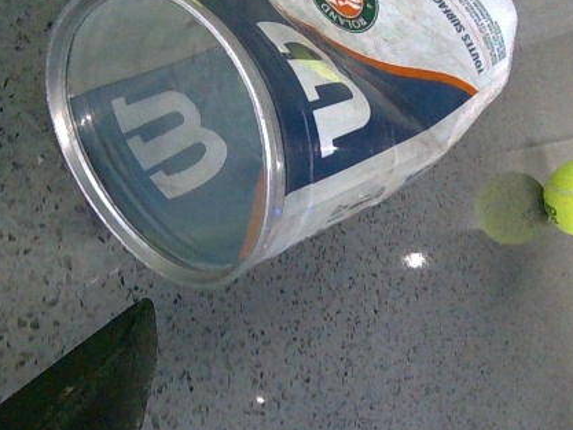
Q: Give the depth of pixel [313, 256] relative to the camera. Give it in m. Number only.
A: 0.228
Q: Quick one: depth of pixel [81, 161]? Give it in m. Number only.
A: 0.153
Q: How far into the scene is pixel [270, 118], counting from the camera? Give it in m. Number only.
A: 0.114
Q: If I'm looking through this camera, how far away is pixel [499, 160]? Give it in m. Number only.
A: 0.413
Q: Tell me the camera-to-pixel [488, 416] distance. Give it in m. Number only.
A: 0.329
